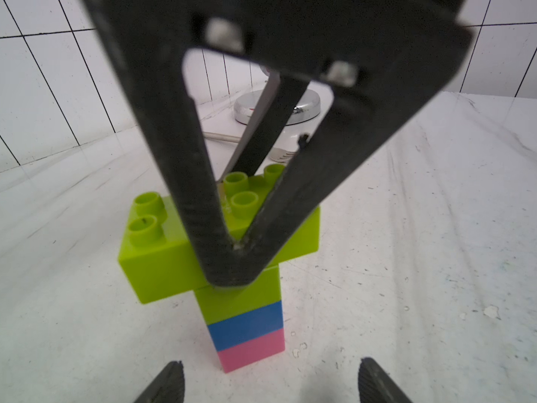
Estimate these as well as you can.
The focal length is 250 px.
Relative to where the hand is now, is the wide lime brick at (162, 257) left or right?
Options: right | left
left

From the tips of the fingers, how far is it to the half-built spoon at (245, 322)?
17 millimeters

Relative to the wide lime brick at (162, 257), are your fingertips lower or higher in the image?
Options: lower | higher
lower

